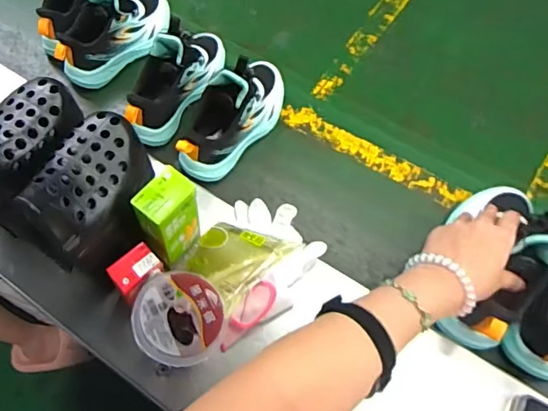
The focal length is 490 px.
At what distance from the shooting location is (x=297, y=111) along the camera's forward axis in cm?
70.4

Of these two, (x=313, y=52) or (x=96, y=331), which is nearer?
(x=96, y=331)

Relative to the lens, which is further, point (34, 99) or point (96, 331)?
point (96, 331)

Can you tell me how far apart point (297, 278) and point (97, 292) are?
0.23m

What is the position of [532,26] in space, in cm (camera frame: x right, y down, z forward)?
(35.8, -25.9, 81.0)

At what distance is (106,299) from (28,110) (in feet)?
0.75

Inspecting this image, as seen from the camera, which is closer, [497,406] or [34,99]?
[34,99]

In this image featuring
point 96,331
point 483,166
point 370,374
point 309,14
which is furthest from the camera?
point 309,14

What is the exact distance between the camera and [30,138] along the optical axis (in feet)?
1.46

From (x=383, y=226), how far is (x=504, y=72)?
301 mm

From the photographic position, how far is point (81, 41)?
0.64 m

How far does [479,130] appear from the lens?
0.72 m

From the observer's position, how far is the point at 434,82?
29.44 inches

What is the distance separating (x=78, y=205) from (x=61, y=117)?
0.11 metres

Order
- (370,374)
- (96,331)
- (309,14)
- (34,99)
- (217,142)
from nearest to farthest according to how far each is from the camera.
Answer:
1. (370,374)
2. (34,99)
3. (96,331)
4. (217,142)
5. (309,14)

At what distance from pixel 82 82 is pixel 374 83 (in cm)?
41.5

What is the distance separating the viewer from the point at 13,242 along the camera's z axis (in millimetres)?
540

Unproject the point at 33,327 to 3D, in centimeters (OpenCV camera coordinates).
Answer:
(-54.8, 27.9, 101.7)

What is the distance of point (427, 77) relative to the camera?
750 mm

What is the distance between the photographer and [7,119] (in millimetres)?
443

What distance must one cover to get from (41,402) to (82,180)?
928 millimetres

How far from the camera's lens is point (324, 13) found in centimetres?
78.8

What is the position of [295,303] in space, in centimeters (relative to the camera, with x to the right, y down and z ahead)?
(1.9, 11.1, 56.9)
